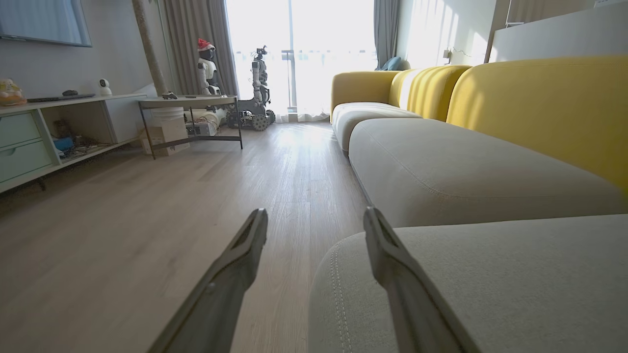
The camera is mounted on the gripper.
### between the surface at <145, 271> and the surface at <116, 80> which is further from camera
The surface at <116, 80> is more distant.

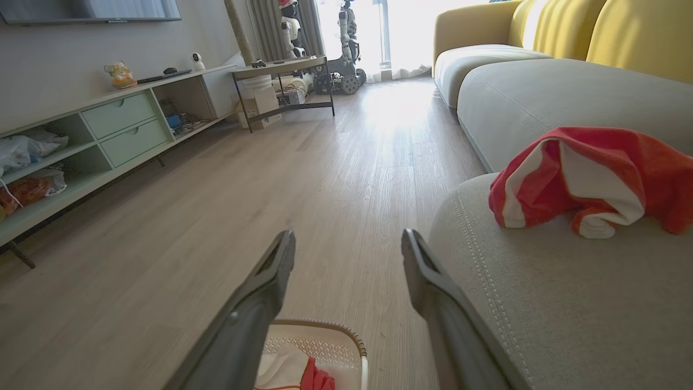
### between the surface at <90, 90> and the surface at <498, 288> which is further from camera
The surface at <90, 90> is more distant.

